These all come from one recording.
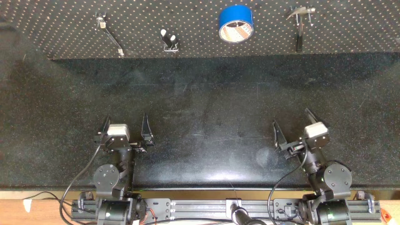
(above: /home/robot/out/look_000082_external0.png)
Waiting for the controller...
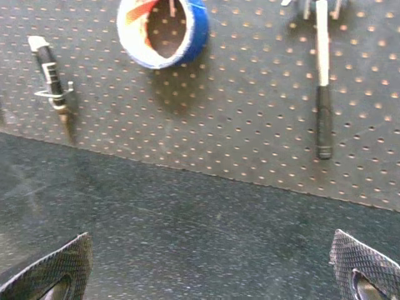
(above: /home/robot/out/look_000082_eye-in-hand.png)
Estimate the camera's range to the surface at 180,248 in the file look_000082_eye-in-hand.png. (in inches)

11.4 inches.

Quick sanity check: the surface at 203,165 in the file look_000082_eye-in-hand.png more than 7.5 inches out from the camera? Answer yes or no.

Yes.

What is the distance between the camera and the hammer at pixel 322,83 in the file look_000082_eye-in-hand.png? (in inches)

11.0 inches.

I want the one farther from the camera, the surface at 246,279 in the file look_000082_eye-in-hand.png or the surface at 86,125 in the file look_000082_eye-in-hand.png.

The surface at 86,125 in the file look_000082_eye-in-hand.png.

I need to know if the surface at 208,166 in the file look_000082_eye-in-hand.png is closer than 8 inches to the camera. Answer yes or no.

No.

